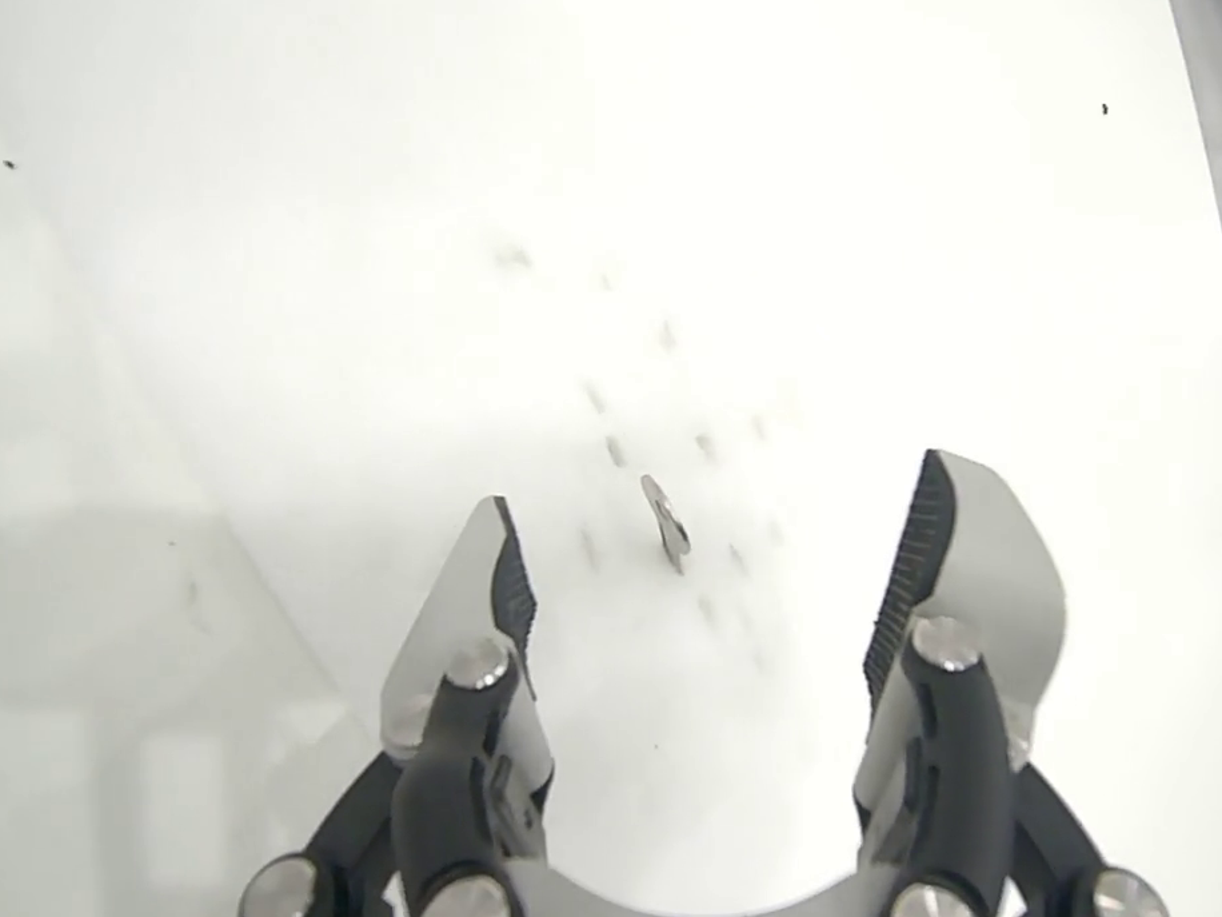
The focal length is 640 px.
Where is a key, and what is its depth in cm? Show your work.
Position in the image: (667, 519)
Edge pixels: (651, 477), (684, 565)
Span in the image = sqrt((684 - 651)**2 + (565 - 477)**2) = 94 px
True span ~ 2.3 cm
Distance from the camera = focal length * true span / span in the image = 640 * 2.3 / 94 = 15.7 cm
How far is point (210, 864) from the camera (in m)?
0.11
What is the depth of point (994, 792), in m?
0.07
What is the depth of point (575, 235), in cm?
15.0
